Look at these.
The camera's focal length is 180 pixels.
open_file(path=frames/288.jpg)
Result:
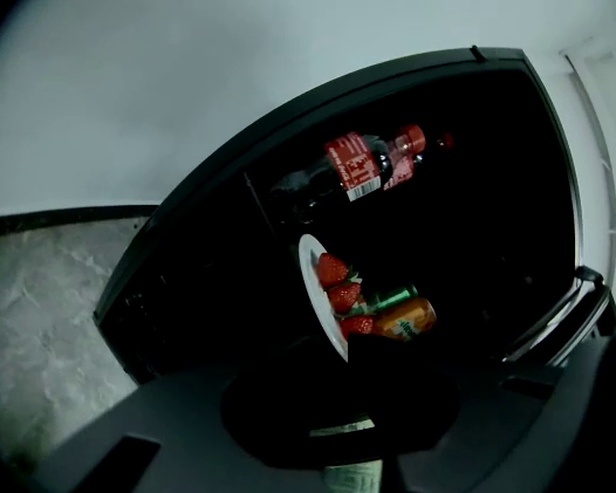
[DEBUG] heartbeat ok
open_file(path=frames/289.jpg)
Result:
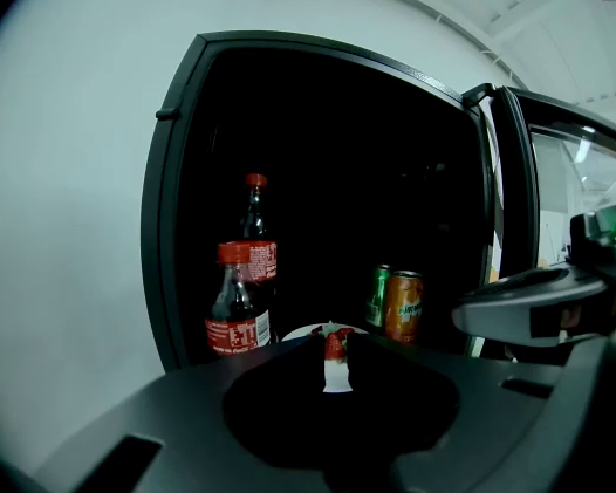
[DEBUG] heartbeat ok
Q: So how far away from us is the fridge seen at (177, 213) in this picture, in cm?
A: 11.1 cm.
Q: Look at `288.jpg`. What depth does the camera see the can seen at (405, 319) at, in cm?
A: 21.1 cm from the camera.
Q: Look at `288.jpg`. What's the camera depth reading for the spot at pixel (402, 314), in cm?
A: Depth: 21.7 cm.
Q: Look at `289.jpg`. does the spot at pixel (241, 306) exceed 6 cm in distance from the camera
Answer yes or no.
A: Yes.
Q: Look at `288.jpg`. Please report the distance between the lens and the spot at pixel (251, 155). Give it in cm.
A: Around 12.5 cm.
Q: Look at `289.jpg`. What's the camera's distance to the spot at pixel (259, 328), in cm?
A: About 13.9 cm.
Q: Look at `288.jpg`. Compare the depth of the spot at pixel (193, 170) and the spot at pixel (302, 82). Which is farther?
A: The more distant is the spot at pixel (193, 170).
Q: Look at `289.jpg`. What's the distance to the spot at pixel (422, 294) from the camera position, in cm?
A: 21.7 cm or so.
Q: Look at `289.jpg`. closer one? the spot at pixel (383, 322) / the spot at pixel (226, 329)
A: The spot at pixel (226, 329) is in front.
